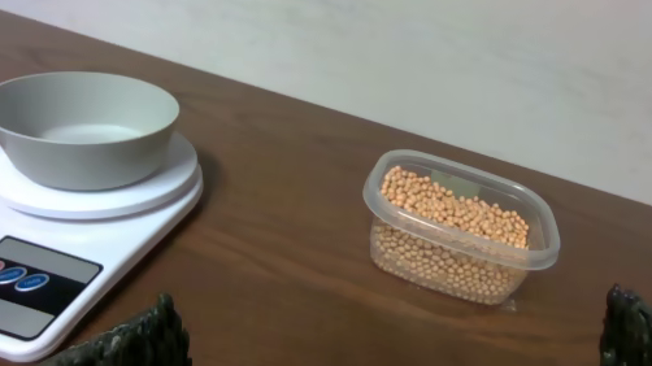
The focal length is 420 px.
[request] How far left or right of the fingertips is the scale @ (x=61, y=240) in centimeters?
[reply] 21.7 cm to the left, more or less.
[request] Let me know the depth of the scale. Measure in centimeters.
[reply] 27.8 cm from the camera.
